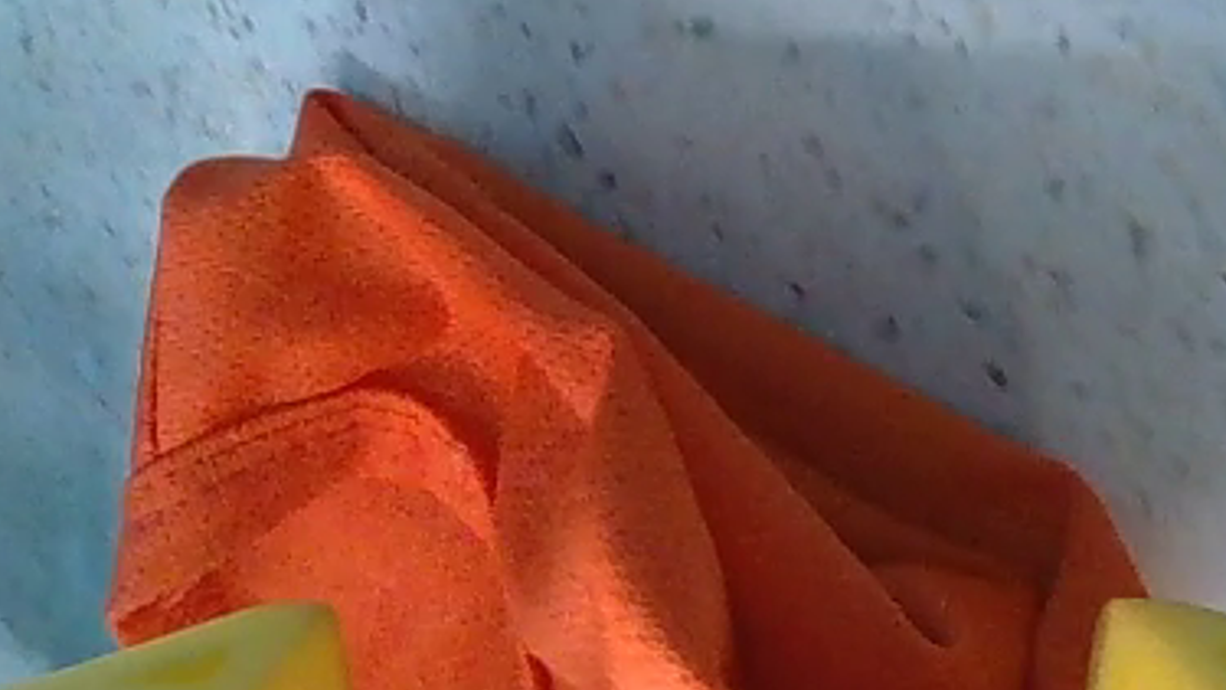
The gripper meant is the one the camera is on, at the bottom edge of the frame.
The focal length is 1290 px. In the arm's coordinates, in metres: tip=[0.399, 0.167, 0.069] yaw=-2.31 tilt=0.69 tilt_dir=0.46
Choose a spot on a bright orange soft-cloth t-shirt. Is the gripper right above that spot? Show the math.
Bright orange soft-cloth t-shirt: pixel (717, 622)
Spot straight below the gripper: (1031, 424)
Offset right in the picture ≈ -0.012 m
Offset up in the picture ≈ -0.009 m
Picture right, in the arm's axes = (cos(yaw), sin(yaw)) = (cos(-2.31), sin(-2.31)) = (-0.674, -0.739)
Picture up, in the arm's axes = (-sin(yaw), cos(yaw)) = (0.739, -0.674)
Move = offset right · picture right + offset up · picture up = -0.012 · (-0.674, -0.739) + (-0.009) · (0.739, -0.674) = (0.001, 0.015) m
New position = tip + move = (0.399, 0.167) + (0.001, 0.015) = (0.400, 0.182) m
Length of the move = √(0.001² + 0.015²) = 0.015 m
Lined up (within 0.02 m)? 0.015 < 0.02, so yes
